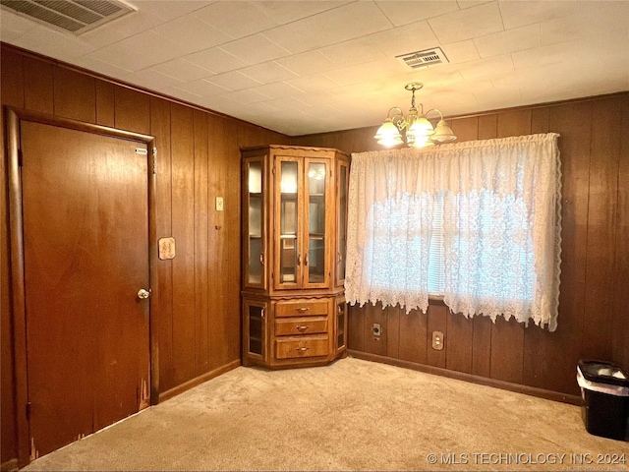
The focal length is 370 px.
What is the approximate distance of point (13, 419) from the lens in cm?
214

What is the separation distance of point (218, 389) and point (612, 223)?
134 inches

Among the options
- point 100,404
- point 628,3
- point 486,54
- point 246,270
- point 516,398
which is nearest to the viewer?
point 628,3

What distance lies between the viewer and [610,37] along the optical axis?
1938 millimetres

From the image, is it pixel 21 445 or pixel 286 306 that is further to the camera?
pixel 286 306

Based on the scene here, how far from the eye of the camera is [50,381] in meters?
2.30

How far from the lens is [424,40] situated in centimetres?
197

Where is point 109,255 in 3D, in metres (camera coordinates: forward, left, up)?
(2.59, 1.42, -0.13)

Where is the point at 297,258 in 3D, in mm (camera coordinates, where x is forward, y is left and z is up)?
(3604, 166, -213)

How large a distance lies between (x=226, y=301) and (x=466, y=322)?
224 centimetres

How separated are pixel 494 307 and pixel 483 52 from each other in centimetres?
202

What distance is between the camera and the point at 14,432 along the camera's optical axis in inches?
84.5

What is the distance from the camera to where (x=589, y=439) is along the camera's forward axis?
250 cm

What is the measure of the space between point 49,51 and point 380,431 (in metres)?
3.14

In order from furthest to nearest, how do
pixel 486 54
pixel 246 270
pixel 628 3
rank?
1. pixel 246 270
2. pixel 486 54
3. pixel 628 3

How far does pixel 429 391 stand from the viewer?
3.19 m

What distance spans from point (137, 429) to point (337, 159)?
9.08 ft

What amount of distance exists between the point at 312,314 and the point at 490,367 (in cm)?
167

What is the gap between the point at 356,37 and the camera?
196 cm

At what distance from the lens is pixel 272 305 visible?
3.56 m

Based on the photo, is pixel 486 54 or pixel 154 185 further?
pixel 154 185

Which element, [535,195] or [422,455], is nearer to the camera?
[422,455]

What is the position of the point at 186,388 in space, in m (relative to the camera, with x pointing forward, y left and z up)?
(3.16, 1.08, -1.29)
